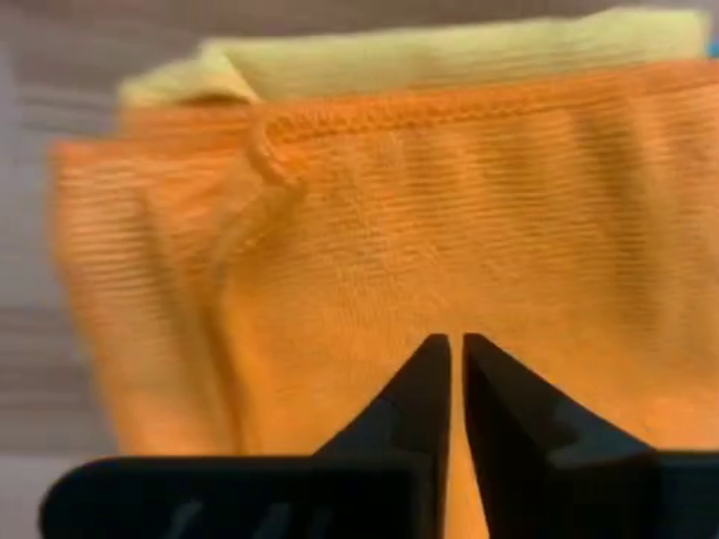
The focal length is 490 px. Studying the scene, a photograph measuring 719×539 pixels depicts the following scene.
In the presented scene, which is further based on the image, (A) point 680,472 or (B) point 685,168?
(B) point 685,168

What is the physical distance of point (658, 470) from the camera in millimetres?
33

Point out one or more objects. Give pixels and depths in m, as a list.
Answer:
- orange towel [450, 210]: 0.136 m
- yellow towel [436, 54]: 0.132 m

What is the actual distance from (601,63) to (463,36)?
40 mm

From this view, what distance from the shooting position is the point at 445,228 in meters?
0.137

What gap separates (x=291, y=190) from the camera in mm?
134

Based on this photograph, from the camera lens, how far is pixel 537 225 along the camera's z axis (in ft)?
0.450

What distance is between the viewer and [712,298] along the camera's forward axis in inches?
5.45

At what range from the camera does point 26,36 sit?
13.7 centimetres

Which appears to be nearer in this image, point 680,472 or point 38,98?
point 680,472

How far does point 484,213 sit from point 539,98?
35mm

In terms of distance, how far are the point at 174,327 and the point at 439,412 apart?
9.8cm

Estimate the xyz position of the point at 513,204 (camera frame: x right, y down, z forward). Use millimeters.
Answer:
(44, -19, 136)

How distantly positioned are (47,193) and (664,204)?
0.584 ft

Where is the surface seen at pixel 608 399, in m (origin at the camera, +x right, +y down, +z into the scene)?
(0.081, 0.042, 0.148)

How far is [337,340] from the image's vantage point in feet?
0.472

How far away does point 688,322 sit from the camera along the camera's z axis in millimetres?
141
